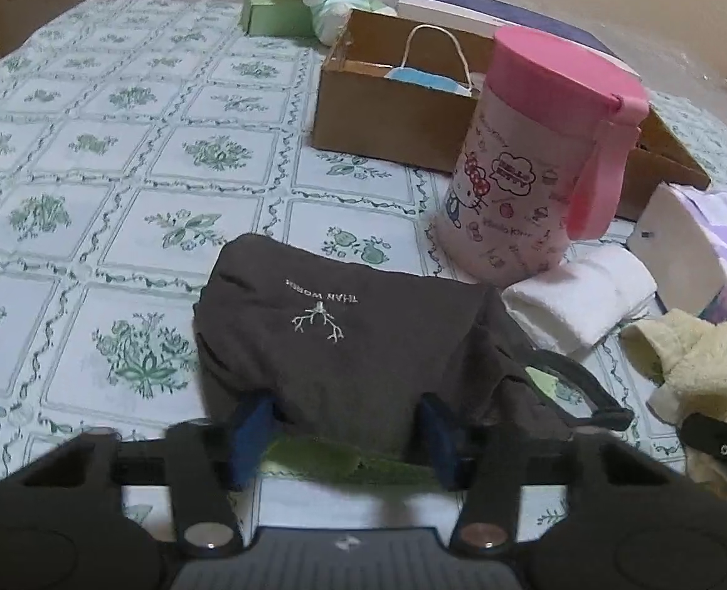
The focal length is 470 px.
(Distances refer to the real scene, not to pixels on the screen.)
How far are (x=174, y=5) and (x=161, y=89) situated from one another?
336 millimetres

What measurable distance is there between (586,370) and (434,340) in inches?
3.72

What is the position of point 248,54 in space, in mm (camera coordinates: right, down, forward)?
(-124, -264, 454)

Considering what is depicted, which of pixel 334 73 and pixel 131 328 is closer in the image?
pixel 131 328

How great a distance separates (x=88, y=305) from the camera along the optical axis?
0.205m

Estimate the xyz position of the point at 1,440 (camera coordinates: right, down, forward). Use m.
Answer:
(-0.155, 0.064, 0.149)

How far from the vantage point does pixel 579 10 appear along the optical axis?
1.196 m

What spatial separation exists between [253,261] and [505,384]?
11.7 centimetres

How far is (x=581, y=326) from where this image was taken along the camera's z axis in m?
0.222

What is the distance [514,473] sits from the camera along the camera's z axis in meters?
0.078

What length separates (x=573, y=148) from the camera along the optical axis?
202mm

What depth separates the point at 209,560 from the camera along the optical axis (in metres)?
0.053

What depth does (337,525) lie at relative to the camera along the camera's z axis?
16.3 centimetres

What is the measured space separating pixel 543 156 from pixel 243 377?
171mm

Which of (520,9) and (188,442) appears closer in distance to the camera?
(188,442)

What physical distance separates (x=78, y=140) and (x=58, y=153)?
0.022 m

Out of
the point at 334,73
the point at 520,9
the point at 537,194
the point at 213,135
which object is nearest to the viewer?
the point at 537,194

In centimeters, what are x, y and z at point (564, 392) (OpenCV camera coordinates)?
(10.4, 5.1, 22.3)

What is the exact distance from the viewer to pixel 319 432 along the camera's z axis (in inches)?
5.72

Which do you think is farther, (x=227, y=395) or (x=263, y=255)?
(x=263, y=255)

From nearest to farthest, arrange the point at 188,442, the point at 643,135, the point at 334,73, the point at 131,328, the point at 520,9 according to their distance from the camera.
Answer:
the point at 188,442
the point at 131,328
the point at 334,73
the point at 643,135
the point at 520,9

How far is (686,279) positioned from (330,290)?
0.783 ft

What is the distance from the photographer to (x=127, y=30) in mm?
475
